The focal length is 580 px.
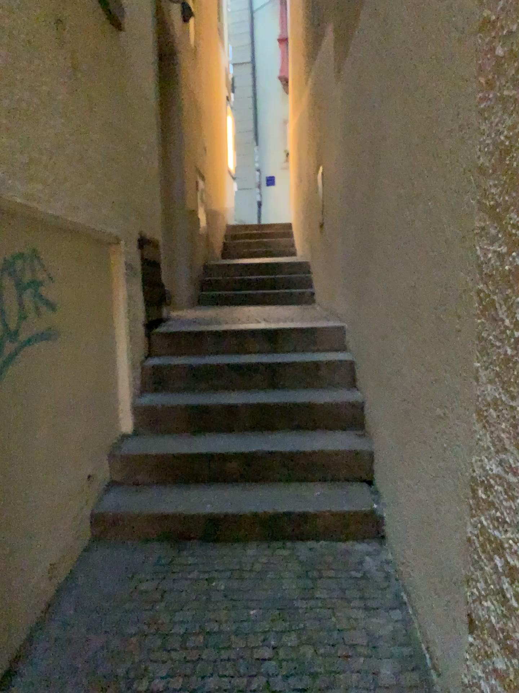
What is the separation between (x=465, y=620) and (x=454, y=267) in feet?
2.85

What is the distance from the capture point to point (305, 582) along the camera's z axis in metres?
2.23

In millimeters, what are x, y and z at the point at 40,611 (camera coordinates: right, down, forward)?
(-798, 999, 2115)

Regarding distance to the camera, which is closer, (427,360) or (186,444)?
(427,360)

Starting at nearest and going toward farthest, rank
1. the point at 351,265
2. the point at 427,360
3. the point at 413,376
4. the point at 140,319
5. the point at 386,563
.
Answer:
1. the point at 427,360
2. the point at 413,376
3. the point at 386,563
4. the point at 351,265
5. the point at 140,319

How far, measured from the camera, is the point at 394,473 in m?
2.26

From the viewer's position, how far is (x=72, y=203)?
2.50m

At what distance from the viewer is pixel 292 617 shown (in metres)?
2.03

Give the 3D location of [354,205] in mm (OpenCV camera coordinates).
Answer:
(515, -715, 3102)

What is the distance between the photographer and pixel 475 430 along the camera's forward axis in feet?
4.51

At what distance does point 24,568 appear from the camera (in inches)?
80.4

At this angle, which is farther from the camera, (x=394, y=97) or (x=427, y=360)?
(x=394, y=97)

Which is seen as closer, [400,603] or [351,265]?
[400,603]

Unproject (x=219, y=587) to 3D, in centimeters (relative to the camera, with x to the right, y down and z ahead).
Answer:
(-15, 96, 222)

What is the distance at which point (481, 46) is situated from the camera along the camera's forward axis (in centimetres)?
126

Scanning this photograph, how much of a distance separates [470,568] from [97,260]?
234 centimetres

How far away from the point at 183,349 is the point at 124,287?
1.89 ft

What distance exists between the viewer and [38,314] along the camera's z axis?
86.2 inches

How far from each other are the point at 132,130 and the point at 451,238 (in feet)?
9.22

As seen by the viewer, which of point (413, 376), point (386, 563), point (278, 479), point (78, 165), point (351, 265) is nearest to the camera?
point (413, 376)

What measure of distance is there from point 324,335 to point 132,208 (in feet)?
4.93

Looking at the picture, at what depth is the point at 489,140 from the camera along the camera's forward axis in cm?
125

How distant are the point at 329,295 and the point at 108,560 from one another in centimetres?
299
